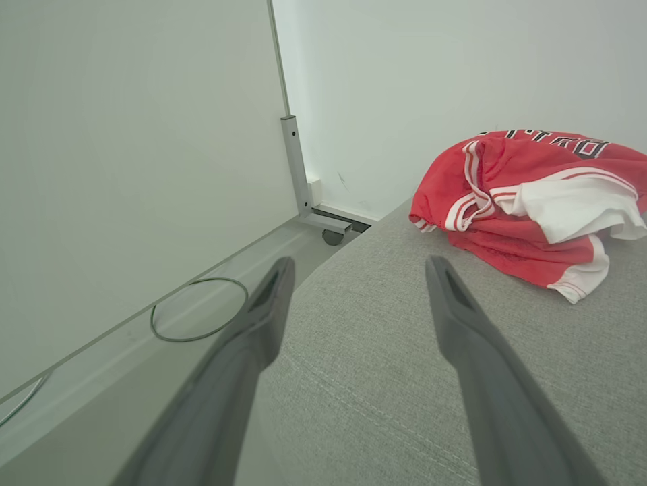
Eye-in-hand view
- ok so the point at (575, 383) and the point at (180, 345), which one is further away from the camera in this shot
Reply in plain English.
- The point at (180, 345) lies farther out.
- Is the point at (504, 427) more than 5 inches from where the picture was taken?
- No.
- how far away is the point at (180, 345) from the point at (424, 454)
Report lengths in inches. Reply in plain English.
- Around 27.6 inches.
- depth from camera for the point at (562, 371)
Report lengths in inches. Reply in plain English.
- Depth: 8.1 inches.
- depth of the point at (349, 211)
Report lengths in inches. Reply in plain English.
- Estimated at 40.7 inches.
